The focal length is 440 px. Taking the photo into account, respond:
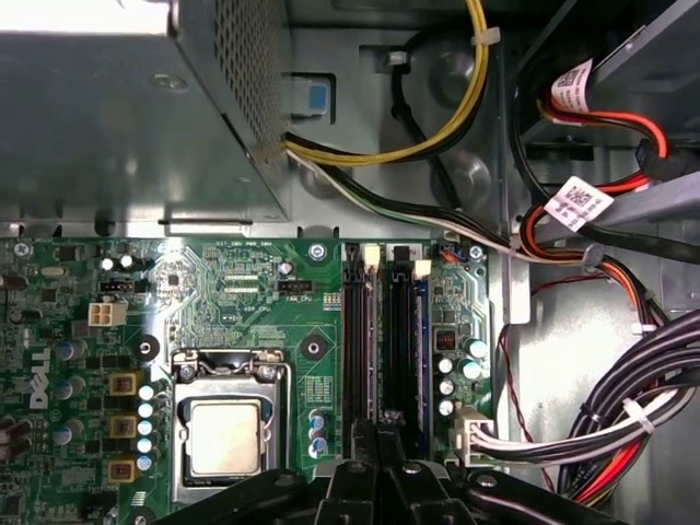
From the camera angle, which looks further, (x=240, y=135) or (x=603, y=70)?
(x=603, y=70)

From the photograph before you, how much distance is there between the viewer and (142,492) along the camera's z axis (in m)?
0.19

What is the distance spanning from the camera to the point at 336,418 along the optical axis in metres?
0.19

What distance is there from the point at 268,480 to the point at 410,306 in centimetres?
10.1

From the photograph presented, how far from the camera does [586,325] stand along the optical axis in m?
0.22

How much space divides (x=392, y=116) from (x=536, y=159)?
0.242 feet

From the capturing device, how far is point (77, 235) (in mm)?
201

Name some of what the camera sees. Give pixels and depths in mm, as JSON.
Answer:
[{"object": "power supply", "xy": [111, 111], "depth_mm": 82}, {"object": "CPU socket", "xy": [224, 439], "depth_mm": 186}]

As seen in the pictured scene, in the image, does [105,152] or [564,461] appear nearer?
[105,152]

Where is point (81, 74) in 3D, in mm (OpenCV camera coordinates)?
(-42, -31, 68)

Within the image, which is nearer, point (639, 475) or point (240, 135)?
point (240, 135)

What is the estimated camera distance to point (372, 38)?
0.22 m

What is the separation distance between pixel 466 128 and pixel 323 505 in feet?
0.43

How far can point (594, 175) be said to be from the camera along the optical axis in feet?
0.69

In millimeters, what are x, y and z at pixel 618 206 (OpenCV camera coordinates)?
(79, -18, 126)

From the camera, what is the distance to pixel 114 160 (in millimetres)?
112

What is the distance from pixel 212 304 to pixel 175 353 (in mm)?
27

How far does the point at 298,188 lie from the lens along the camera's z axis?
0.21 metres
